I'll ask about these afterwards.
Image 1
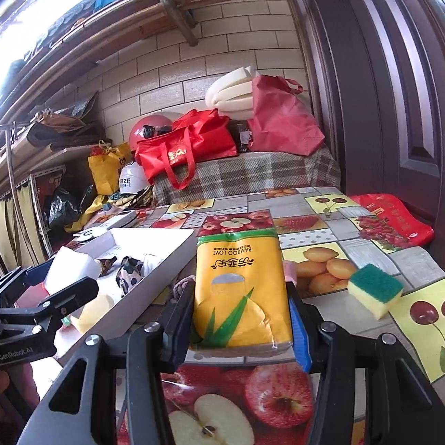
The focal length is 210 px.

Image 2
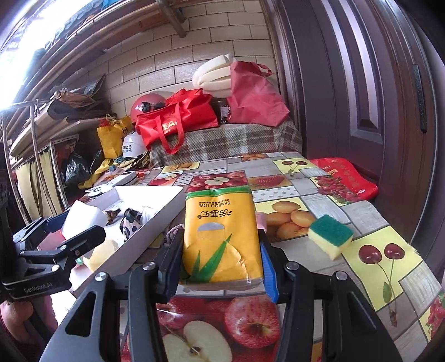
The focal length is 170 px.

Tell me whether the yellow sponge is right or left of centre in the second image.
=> right
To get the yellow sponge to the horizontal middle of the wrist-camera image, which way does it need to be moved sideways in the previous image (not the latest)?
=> left
